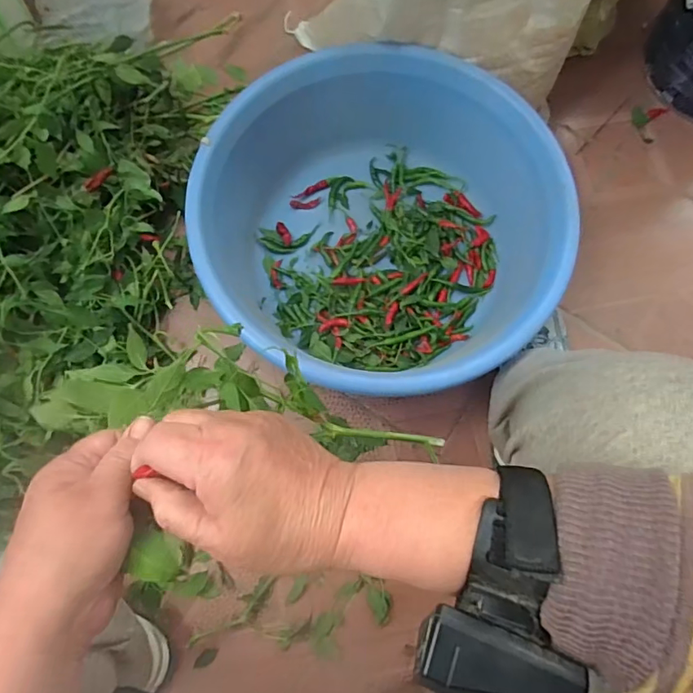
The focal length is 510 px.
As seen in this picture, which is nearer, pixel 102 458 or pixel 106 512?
pixel 106 512

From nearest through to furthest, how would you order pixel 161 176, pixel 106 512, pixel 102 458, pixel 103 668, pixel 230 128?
1. pixel 106 512
2. pixel 102 458
3. pixel 103 668
4. pixel 230 128
5. pixel 161 176

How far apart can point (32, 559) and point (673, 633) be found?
0.923ft

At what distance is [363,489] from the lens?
0.256 metres

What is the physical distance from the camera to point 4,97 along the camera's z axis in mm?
642

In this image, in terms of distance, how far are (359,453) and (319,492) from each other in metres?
0.492

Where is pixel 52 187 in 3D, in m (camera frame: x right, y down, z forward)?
(-0.396, -0.214, 0.690)

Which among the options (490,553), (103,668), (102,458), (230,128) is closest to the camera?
(490,553)

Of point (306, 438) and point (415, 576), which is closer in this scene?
point (415, 576)

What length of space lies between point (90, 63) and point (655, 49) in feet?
2.835

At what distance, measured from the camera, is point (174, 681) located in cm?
64.7

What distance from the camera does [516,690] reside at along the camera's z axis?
22.1 cm

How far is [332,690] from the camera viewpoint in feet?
2.194

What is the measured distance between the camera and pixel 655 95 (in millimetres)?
868

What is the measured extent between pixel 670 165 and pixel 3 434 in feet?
3.483

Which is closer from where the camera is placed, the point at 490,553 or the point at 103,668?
the point at 490,553

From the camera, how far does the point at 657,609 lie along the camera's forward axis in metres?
0.207

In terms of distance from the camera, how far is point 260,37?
2.881ft

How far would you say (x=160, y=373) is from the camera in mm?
383

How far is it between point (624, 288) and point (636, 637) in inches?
27.03

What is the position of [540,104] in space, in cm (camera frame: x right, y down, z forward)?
(31.8, -39.7, 84.1)

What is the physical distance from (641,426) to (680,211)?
703 mm

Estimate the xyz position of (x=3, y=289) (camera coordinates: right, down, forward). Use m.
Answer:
(-0.434, -0.072, 0.648)
